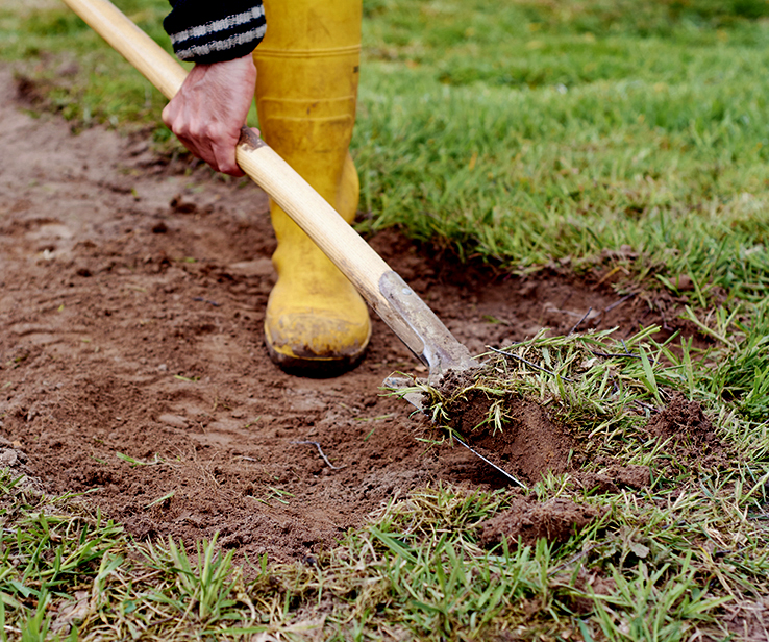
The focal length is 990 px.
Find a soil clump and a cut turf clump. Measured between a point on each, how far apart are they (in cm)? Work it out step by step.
Soil clump: pixel (538, 521), depth ≈ 79.9 cm
Cut turf clump: pixel (578, 411), depth ≈ 89.0 cm
Difference across the image ≈ 9.5 cm
Depth difference = 89.0 - 79.9 = 9.1 cm
Distance = sqrt(difference across the image^2 + depth difference^2) = sqrt(9.5^2 + 9.1^2) = 13.2 cm
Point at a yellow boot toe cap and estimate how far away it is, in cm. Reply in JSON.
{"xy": [316, 341], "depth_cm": 106.7}
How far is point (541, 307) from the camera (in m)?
1.166
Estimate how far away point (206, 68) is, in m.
0.947
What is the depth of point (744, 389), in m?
0.951
